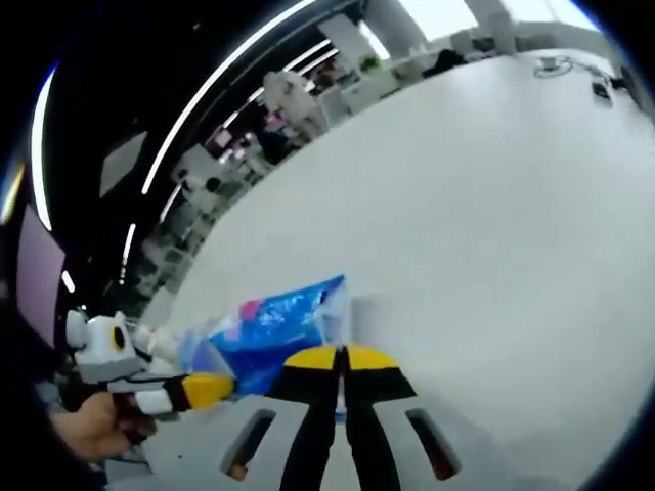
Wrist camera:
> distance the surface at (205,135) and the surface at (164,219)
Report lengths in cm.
214.6 cm.
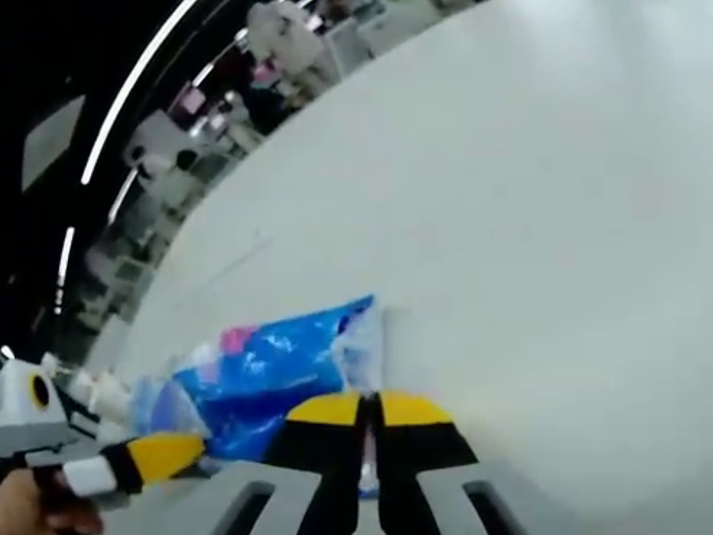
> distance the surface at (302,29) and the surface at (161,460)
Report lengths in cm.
265.9 cm.
